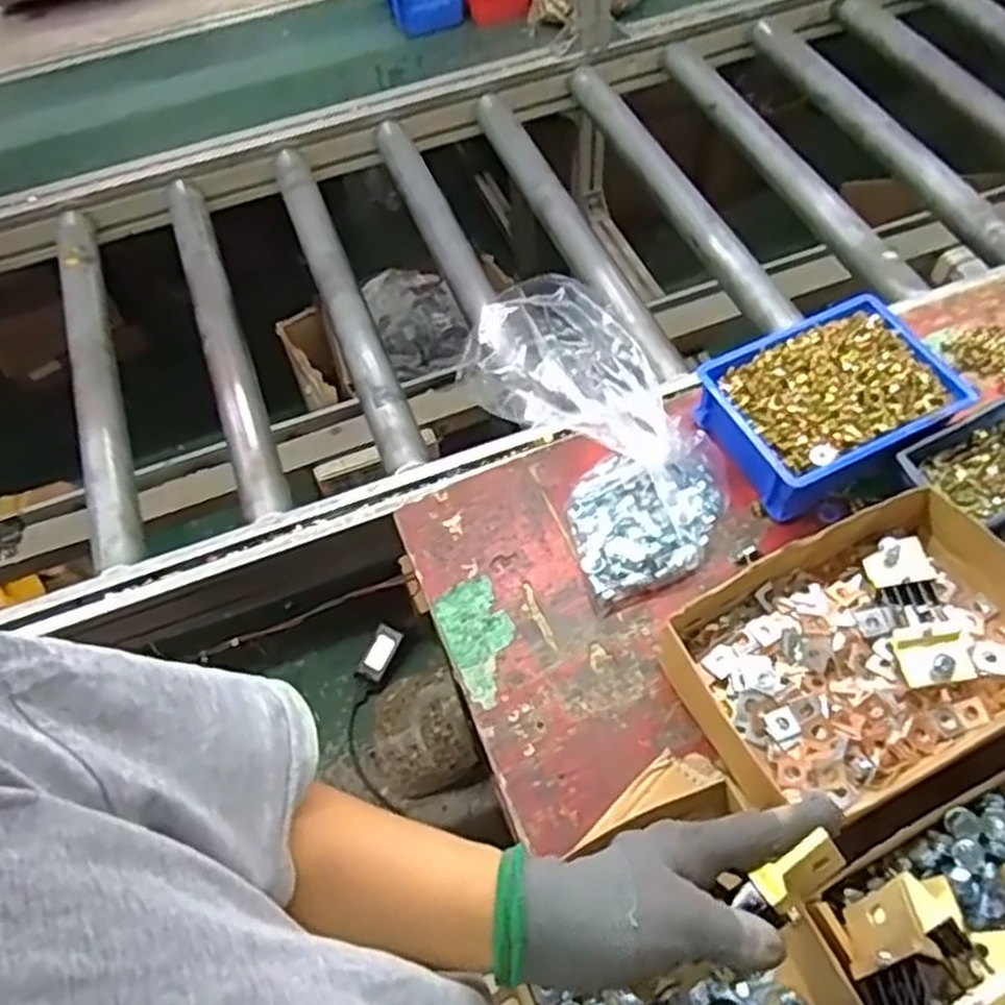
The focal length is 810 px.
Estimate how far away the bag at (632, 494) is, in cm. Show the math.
Edge pixels: (508, 289), (686, 576)
Actual size ≈ 30.8 cm
Size in pixels = √((686 - 508)² + (576 - 289)²) = 338 px
Distance = focal length × actual size / size in pixels = 810 × 30.8 / 338 = 73.8 cm
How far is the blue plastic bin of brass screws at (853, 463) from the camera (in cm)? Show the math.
Edge pixels: (728, 456), (918, 338)
Actual size ≈ 20.4 cm
Size in pixels = √((918 - 728)² + (456 - 338)²) = 224 px
Distance = focal length × actual size / size in pixels = 810 × 20.4 / 224 = 73.8 cm
